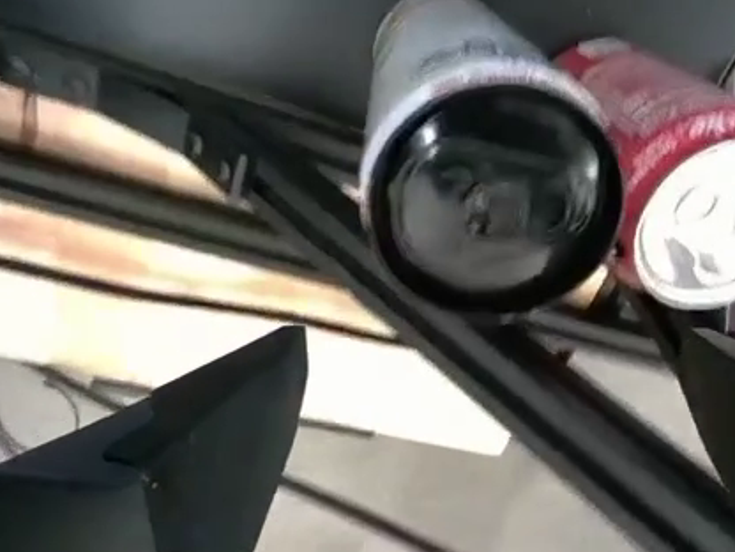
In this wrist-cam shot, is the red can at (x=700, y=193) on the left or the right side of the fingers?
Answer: Right.
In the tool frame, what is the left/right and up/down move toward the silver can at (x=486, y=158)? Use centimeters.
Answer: 0.1 centimeters to the left, 3.4 centimeters up.
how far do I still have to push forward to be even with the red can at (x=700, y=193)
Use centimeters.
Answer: 6.0 centimeters.
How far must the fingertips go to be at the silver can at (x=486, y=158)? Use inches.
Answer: 1.5 inches.
